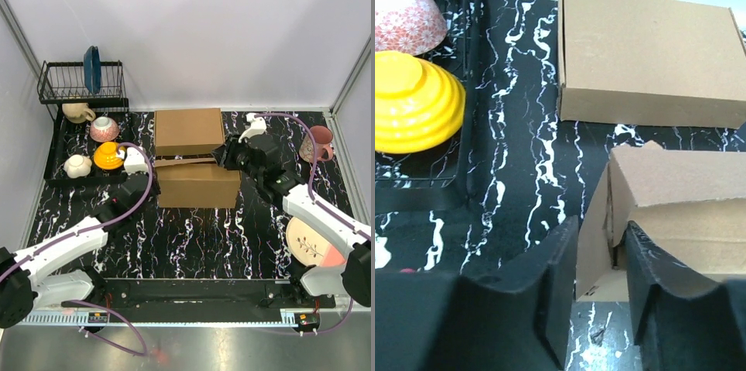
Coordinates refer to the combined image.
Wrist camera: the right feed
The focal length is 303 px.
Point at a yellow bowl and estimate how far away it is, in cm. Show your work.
Location: (403, 100)
Edge pixels: (411, 55), (411, 152)
Size in pixels = 152 - 55 = 97 px
True size ≈ 9.8 cm
Depth = focal length × true size / size in pixels = 303 × 9.8 / 97 = 30.6 cm
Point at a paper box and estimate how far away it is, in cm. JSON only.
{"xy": [728, 185], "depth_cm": 15.0}
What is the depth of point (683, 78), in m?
0.375
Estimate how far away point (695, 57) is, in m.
0.394
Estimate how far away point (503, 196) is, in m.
0.335
